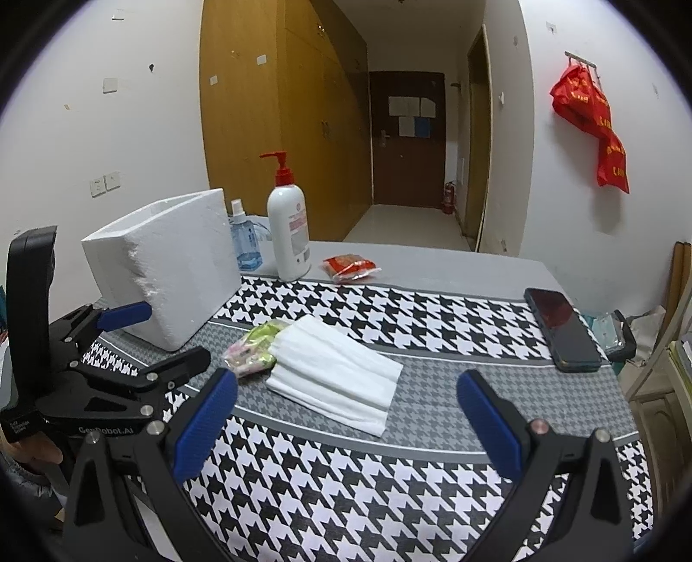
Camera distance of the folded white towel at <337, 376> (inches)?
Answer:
8.9 inches
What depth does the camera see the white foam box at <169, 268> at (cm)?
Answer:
25.5 centimeters
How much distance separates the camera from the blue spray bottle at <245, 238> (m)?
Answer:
0.428 meters
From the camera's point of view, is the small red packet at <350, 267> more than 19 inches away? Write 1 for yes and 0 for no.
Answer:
0
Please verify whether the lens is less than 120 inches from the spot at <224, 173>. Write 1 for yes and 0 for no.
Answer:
1
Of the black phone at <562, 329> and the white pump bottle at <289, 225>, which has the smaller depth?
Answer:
The black phone
